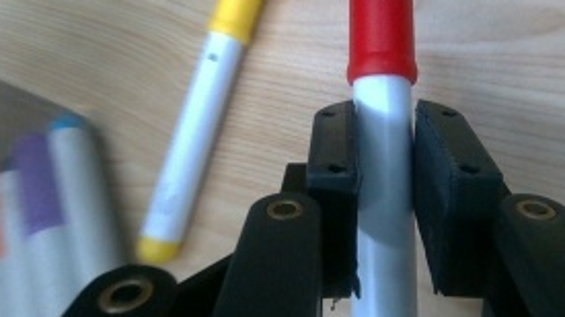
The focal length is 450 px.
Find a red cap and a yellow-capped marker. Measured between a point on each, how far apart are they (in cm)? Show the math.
Red cap: pixel (383, 60), depth ≈ 10.1 cm
Yellow-capped marker: pixel (204, 103), depth ≈ 17.0 cm
Offset across the image ≈ 6.2 cm
Depth offset = 17.0 − 10.1 = 6.9 cm
Straight-line distance = √(offset across the image² + depth offset²) = √(6.2² + 6.9²) = 9.3 cm
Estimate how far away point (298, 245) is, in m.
0.064
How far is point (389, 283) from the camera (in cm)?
8.9
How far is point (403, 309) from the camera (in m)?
0.089
